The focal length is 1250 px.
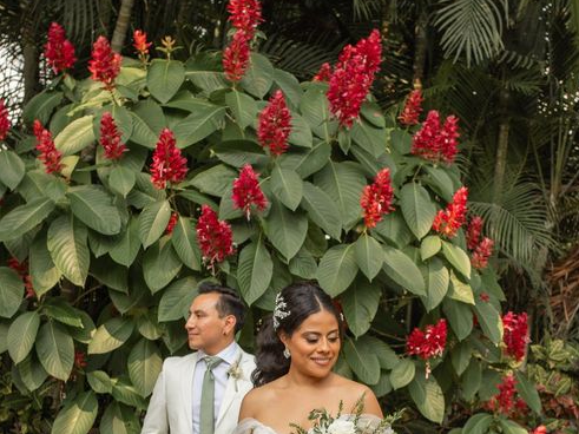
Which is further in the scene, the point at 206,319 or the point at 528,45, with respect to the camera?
the point at 528,45

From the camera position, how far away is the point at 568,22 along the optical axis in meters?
6.96

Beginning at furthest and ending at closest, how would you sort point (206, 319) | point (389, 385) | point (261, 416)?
point (389, 385) → point (206, 319) → point (261, 416)

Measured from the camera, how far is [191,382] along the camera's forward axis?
4.40 m

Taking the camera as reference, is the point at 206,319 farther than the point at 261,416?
Yes

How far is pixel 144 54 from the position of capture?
18.2ft

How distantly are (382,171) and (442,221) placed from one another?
497 millimetres

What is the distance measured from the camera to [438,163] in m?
5.33

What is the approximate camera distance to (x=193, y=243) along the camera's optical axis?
4.96 meters

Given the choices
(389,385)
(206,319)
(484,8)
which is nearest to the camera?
(206,319)

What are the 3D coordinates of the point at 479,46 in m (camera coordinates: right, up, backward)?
(1.09, 0.98, -7.13)

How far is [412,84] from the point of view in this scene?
25.1 feet

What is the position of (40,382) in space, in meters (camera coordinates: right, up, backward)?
(-1.03, -0.69, -5.21)

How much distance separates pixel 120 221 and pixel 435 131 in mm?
1358

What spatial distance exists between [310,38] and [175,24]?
1.39 metres

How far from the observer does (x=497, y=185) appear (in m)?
7.00

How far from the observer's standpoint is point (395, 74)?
25.7ft

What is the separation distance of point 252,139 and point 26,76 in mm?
2138

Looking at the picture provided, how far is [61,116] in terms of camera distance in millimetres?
5516

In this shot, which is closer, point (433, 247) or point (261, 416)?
point (261, 416)

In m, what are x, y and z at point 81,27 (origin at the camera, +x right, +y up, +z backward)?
(-1.16, 1.06, -7.00)

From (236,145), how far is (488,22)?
7.79ft

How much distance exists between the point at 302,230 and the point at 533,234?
220 centimetres
